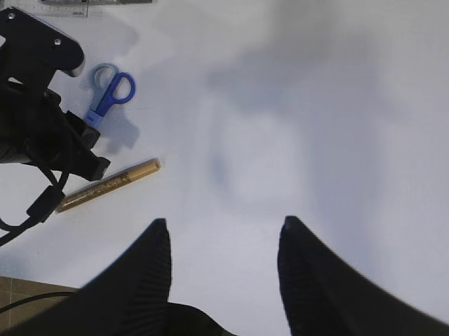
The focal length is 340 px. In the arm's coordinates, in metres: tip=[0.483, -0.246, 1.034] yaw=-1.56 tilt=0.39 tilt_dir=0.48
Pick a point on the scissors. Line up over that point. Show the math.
Scissors: at (111, 89)
Spot straight below the gripper: (260, 159)
Error right in the picture: about -0.165 m
Error up in the picture: about 0.077 m
Picture right, in the arm's axes = (cos(yaw), sin(yaw)) = (cos(-1.56), sin(-1.56)) = (0.011, -1.000)
Picture up, in the arm's axes = (-sin(yaw), cos(yaw)) = (1.000, 0.011)
Move = error right * picture right + error up * picture up = -0.165 * (0.011, -1.000) + 0.077 * (1.000, 0.011) = (0.075, 0.166) m
New position = tip + move = (0.483, -0.246) + (0.075, 0.166) = (0.558, -0.080) m
Distance to move = sqrt(0.075^2 + 0.166^2) = 0.182 m
Lined up before the move (within 0.02 m)? 0.182 >= 0.02, so no
